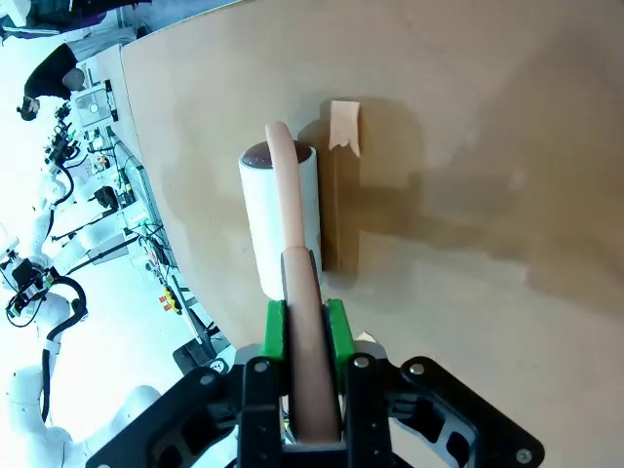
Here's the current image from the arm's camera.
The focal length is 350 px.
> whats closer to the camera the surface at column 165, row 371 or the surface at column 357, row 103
the surface at column 357, row 103
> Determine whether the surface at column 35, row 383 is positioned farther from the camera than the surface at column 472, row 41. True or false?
true
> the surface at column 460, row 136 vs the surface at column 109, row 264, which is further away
the surface at column 109, row 264
